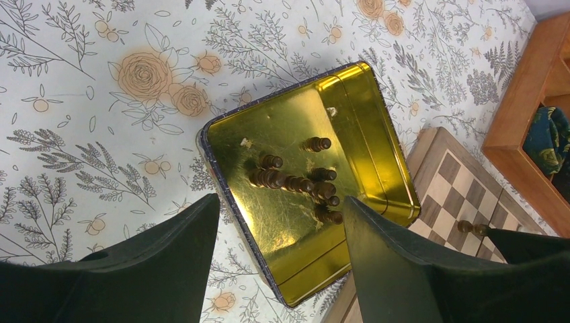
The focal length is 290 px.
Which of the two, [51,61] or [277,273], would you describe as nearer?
[51,61]

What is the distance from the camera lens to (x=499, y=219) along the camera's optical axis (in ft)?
1.28

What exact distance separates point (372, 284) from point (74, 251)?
9.06 inches

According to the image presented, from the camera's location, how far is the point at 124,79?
23.5 centimetres

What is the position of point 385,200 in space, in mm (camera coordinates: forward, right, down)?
(320, 110, 40)

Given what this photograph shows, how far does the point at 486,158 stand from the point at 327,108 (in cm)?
28.0

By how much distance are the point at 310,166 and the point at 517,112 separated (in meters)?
0.33

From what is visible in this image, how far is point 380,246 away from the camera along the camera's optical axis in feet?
0.30

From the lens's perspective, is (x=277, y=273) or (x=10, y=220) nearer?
(x=10, y=220)

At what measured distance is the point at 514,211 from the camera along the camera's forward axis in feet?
1.33

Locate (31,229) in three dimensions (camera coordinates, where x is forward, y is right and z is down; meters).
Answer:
(0.211, -0.188, 0.048)

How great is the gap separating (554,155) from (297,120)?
13.25 inches

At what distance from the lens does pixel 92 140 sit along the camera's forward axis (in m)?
0.23

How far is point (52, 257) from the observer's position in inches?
8.49

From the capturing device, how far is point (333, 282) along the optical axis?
252 mm

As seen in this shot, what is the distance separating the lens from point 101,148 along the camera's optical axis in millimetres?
229

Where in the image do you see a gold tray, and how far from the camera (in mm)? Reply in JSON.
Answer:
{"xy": [376, 121], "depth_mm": 287}

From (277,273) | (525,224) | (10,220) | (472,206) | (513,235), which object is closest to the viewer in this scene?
(10,220)
